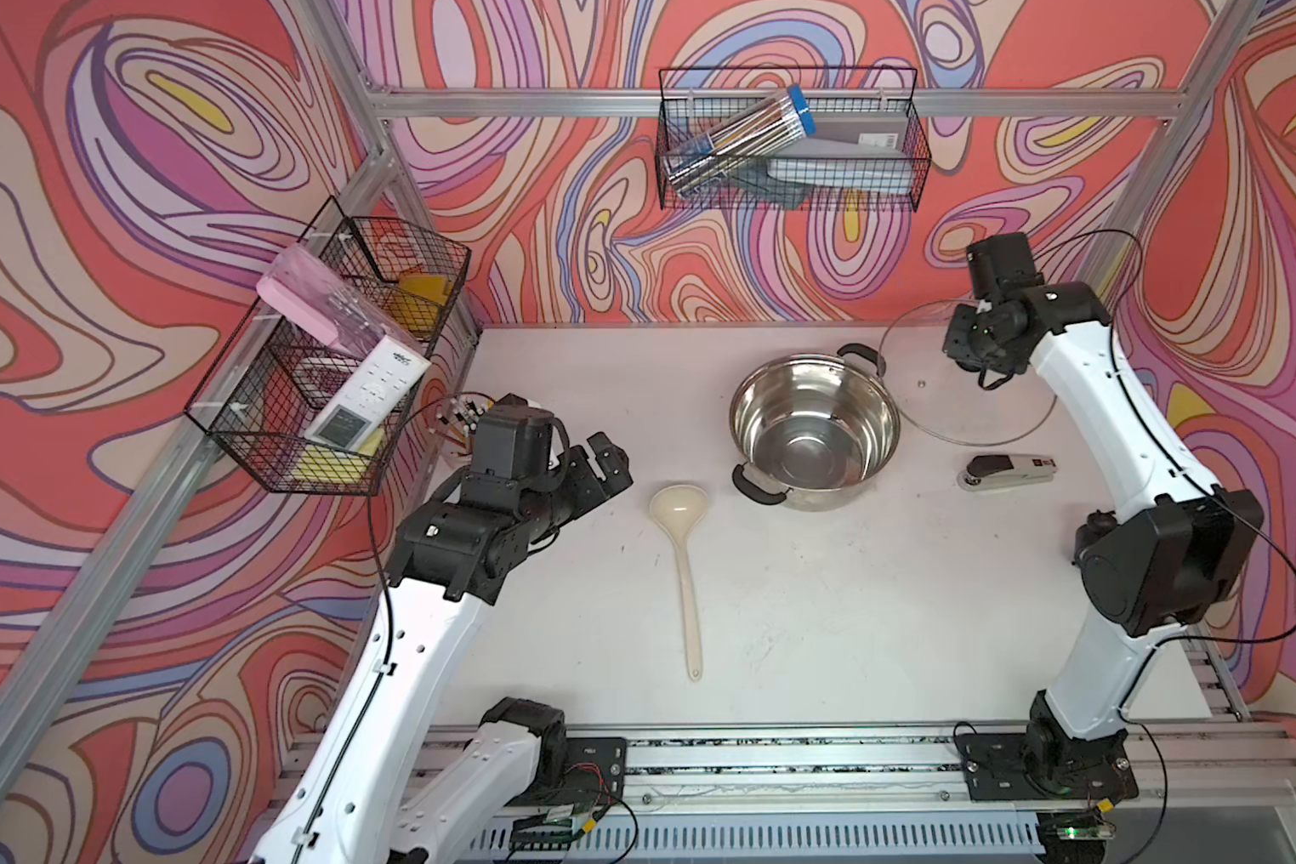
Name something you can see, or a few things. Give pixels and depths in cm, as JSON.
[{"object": "stainless steel pot", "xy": [812, 431], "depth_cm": 106.8}, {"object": "white grey box in basket", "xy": [865, 151], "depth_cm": 89.8}, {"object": "black white stapler", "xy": [982, 472], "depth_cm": 96.9}, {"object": "white calculator device", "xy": [365, 404], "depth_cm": 70.1}, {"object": "pink box in basket", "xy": [315, 294], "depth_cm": 72.1}, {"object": "yellow sticky notes pad", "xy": [312, 465], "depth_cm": 73.7}]
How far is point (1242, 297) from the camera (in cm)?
83.0
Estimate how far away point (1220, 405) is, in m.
0.866
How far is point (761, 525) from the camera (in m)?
0.953
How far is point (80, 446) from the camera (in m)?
0.532
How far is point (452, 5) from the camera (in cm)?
82.7
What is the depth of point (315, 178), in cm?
82.8
